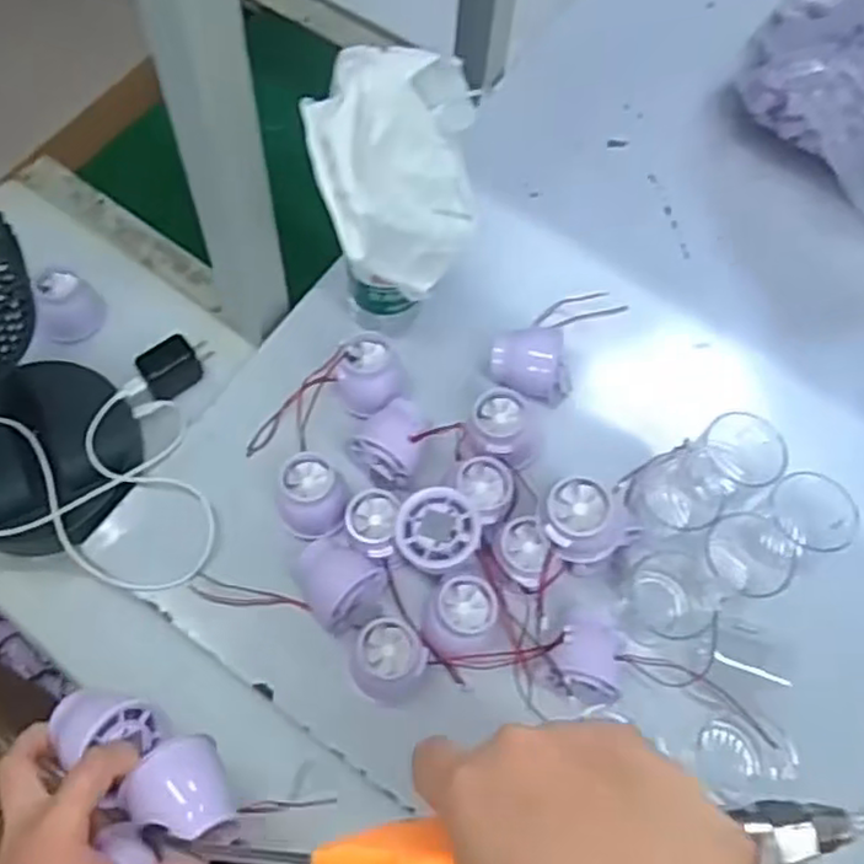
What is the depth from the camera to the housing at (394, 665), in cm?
56.8
